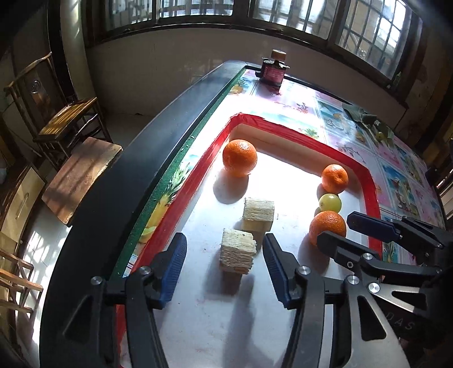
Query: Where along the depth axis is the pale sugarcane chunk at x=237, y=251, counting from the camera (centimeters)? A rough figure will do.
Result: around 11cm
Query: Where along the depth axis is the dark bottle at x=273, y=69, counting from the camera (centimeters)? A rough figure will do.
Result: around 32cm
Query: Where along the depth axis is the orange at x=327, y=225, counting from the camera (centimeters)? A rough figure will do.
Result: around 12cm
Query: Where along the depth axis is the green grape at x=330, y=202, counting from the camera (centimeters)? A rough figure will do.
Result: around 15cm
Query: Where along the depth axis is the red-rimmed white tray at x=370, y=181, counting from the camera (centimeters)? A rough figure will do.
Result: around 17cm
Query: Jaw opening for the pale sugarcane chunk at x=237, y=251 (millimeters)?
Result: around 24mm
